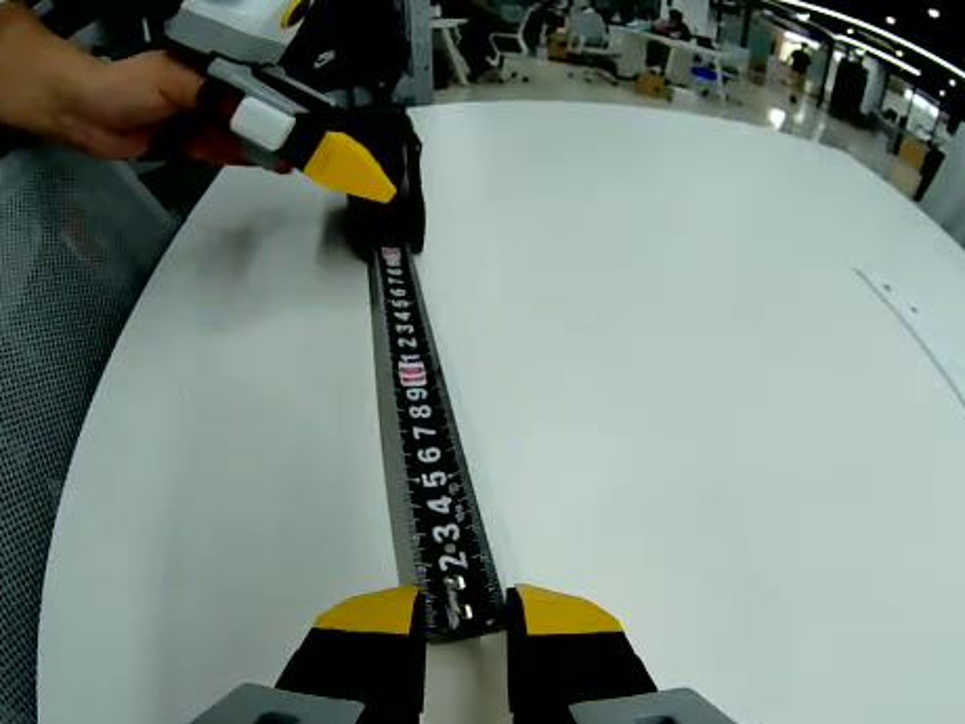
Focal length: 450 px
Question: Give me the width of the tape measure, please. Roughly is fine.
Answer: 0.03m

